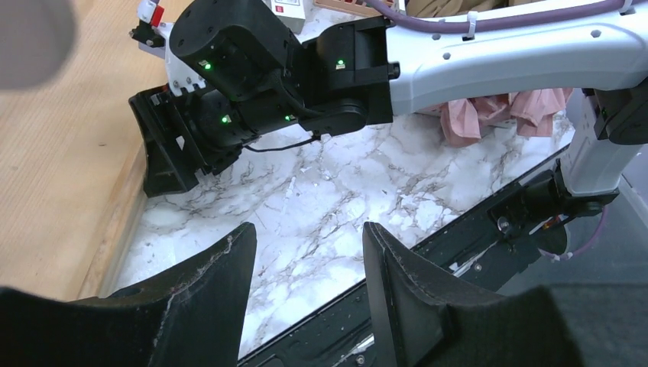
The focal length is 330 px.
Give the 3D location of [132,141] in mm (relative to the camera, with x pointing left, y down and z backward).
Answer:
(246, -59, -415)

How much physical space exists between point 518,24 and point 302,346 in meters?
0.394

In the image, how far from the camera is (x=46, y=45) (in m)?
0.418

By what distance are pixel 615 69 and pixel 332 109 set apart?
204 millimetres

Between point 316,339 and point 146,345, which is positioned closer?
point 146,345

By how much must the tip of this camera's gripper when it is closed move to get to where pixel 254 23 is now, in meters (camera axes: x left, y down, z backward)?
(0.042, -0.129, -0.072)

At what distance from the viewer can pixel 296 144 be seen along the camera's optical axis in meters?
0.481

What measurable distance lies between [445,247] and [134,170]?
0.447m

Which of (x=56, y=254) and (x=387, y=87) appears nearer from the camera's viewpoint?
(x=387, y=87)

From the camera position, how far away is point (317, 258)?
0.449 m

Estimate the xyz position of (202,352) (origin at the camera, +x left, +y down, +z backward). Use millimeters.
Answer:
(31, 41, -81)

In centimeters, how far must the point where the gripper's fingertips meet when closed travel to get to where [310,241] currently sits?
31.0

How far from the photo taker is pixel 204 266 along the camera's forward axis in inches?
3.60

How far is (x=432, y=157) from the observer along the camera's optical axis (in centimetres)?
56.8

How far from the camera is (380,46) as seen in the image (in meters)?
0.262

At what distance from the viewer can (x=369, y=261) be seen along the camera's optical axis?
0.131 meters

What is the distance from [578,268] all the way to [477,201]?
0.232 metres

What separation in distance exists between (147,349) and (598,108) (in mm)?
405

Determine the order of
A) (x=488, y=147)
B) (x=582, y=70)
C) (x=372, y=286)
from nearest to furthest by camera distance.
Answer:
(x=372, y=286)
(x=582, y=70)
(x=488, y=147)

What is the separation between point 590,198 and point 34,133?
731mm

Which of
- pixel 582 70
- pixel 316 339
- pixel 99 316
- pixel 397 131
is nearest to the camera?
pixel 99 316

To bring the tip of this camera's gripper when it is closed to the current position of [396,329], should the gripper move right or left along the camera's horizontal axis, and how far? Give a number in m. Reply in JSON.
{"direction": "right", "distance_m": 0.025}

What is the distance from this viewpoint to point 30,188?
0.365 meters

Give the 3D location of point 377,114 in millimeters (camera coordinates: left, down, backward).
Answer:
(-42, -61, -275)

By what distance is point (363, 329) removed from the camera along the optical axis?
437 mm

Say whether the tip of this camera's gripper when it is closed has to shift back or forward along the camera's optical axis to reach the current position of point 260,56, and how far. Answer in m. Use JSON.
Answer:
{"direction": "forward", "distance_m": 0.087}

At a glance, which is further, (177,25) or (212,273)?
(177,25)
